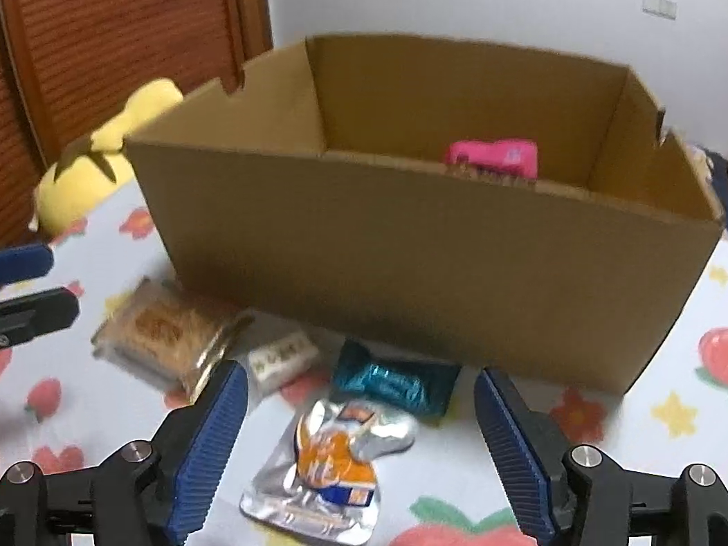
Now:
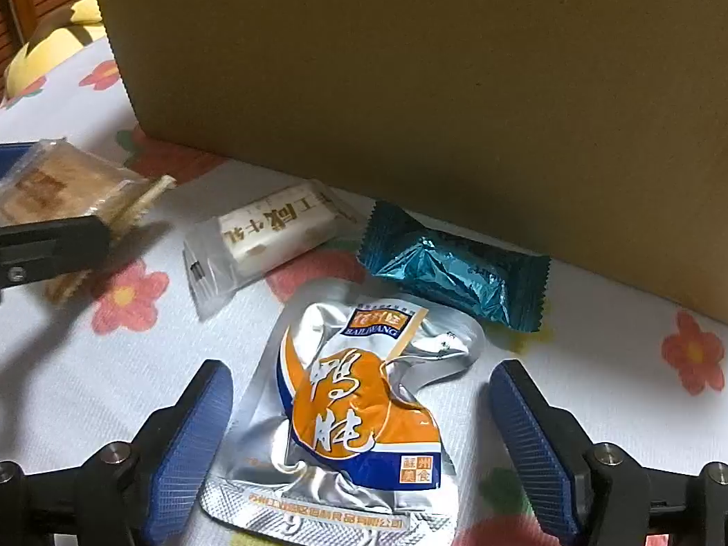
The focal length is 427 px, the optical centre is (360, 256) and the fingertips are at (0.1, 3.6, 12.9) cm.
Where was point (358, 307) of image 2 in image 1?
[345, 405]
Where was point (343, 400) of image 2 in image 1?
[324, 455]
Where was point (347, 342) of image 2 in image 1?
[334, 424]
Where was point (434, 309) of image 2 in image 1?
[386, 407]
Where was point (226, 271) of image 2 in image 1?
[255, 388]
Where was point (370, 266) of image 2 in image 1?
[340, 382]
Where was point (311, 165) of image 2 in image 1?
[300, 312]
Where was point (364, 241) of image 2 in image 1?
[337, 366]
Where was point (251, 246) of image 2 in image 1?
[269, 372]
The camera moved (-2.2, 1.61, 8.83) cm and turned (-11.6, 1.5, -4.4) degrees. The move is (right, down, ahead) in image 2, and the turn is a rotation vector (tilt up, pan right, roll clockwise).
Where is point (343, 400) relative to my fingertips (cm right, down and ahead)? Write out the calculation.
Same point in image 1: (324, 455)
Lens distortion: too large to triangulate
Depth by eye ≈ 10.2 cm
Right of the camera ≈ -0.4 cm
Down from the camera ≈ 3.6 cm
Offset = (right, down, depth) - fingertips = (-0.4, 3.6, 10.2) - (0.1, 3.6, 12.9) = (-0.5, 0.0, -2.7) cm
Is that point where the fingertips would close? maybe
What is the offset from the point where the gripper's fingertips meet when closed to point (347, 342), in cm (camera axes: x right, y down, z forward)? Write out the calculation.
Same point in image 1: (334, 424)
Lens distortion: too large to triangulate
Depth by eye ≈ 11.7 cm
Right of the camera = (x - centre x) × depth / focal length = (347 - 360) × 11.7 / 427 = -0.4 cm
Down from the camera = (y - centre y) × depth / focal length = (342 - 256) × 11.7 / 427 = 2.4 cm
Offset = (right, down, depth) - fingertips = (-0.4, 2.4, 11.7) - (0.1, 3.6, 12.9) = (-0.5, -1.2, -1.2) cm
Is that point where the fingertips would close? maybe
